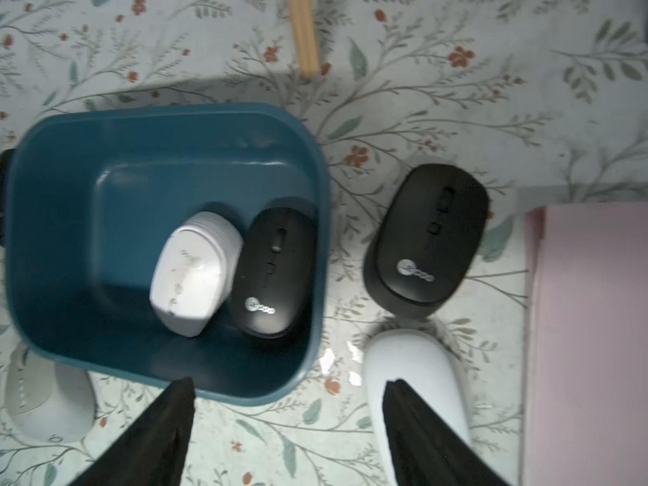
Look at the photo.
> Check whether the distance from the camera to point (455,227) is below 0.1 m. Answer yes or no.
no
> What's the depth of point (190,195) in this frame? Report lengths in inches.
8.9 in
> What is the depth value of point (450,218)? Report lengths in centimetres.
17.9 cm
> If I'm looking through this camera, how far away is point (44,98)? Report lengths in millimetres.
249 mm
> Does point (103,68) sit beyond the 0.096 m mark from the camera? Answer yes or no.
yes
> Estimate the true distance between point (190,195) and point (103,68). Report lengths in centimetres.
15.5 cm
